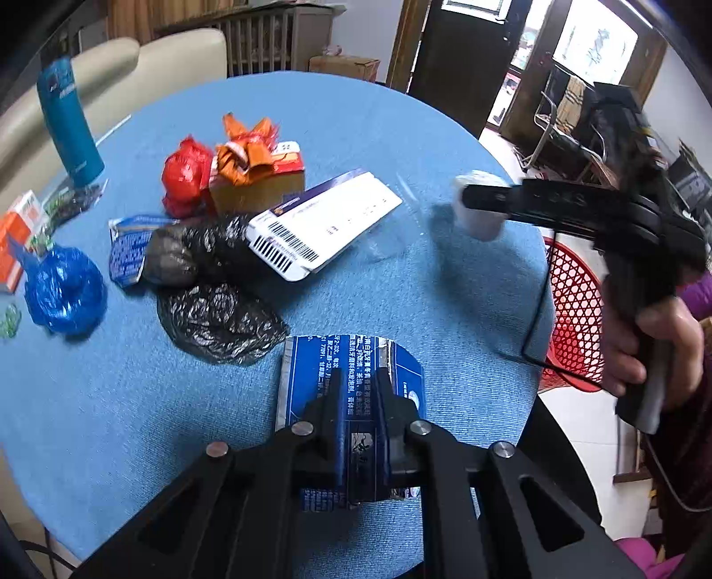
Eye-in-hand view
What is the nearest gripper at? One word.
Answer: Packaging
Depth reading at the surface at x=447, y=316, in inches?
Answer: 7.0
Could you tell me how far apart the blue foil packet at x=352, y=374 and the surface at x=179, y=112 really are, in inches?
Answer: 19.9
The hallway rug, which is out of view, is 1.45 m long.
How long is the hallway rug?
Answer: 1.45 m
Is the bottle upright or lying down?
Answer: Upright
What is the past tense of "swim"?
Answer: Swam
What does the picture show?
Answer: A round table with a blue cloth holds plastic bags, packaging and a bottle, with a black gripper in front and a hand holding another at the right.
